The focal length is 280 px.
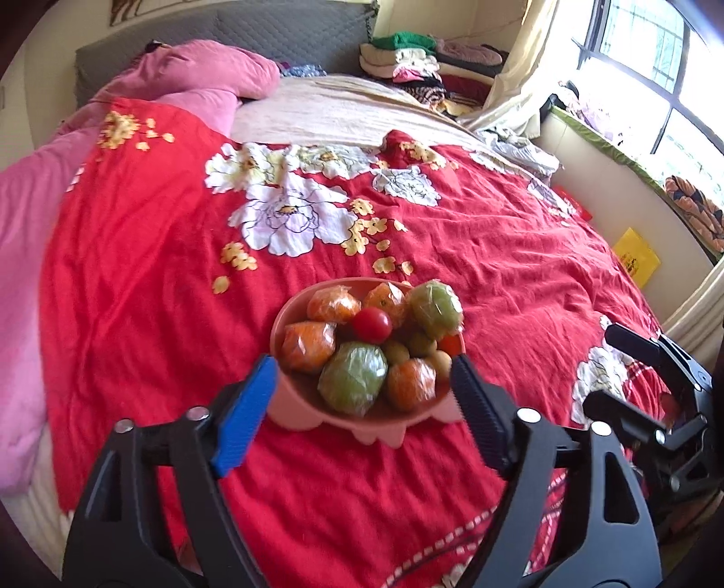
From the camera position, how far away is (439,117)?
0.789 metres

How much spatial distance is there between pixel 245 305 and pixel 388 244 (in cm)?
15.6

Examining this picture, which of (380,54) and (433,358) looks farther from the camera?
(380,54)

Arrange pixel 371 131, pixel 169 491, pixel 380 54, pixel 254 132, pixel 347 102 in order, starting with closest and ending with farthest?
1. pixel 169 491
2. pixel 254 132
3. pixel 371 131
4. pixel 347 102
5. pixel 380 54

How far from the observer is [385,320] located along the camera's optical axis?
20.5 centimetres

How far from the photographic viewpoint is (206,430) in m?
0.063

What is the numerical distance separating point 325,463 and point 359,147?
535 millimetres

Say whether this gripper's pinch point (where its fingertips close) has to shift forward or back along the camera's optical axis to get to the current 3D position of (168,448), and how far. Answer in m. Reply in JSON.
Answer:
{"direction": "back", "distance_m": 0.077}

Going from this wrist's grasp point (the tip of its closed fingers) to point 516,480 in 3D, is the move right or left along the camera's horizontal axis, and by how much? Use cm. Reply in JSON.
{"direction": "right", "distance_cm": 3.7}

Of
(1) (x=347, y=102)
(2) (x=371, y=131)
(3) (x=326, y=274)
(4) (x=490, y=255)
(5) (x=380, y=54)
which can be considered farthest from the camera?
(5) (x=380, y=54)

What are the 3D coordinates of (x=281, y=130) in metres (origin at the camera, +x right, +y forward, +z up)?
(-0.184, 0.546, 0.363)

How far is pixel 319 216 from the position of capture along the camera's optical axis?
31.4cm

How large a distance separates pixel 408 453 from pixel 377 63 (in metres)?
1.908

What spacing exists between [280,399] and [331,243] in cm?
16.7

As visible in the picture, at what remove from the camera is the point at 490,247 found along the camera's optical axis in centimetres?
32.6

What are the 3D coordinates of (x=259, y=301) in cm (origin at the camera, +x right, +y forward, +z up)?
(-8.7, 22.8, -1.0)

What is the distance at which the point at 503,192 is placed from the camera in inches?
18.32

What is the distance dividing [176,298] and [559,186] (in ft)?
6.481

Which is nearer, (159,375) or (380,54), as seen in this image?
(159,375)

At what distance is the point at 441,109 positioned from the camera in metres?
1.328

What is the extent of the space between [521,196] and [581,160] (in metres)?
1.433

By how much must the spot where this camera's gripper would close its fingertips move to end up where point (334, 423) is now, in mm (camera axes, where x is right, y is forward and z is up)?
(-18, 40, -55)

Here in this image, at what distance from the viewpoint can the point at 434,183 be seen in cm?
41.2

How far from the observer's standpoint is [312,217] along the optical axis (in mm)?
313

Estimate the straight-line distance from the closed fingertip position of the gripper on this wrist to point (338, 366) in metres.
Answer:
0.057

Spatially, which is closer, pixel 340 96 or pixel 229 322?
pixel 229 322

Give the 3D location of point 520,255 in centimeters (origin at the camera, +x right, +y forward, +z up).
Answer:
(20.6, 32.0, 4.4)
